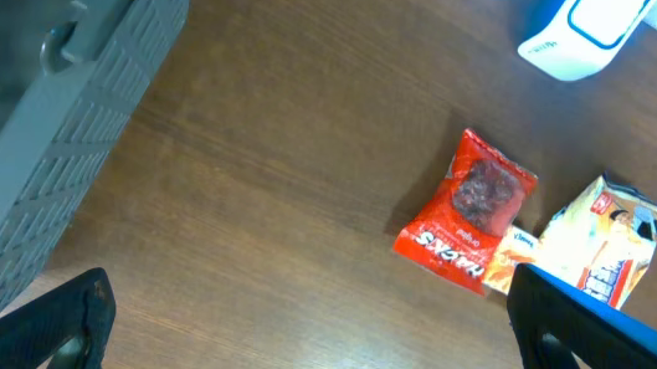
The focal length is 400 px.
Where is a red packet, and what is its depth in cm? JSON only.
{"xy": [450, 240], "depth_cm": 44.7}
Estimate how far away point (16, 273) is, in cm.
27.9
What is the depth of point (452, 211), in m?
0.450
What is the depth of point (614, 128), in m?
0.537
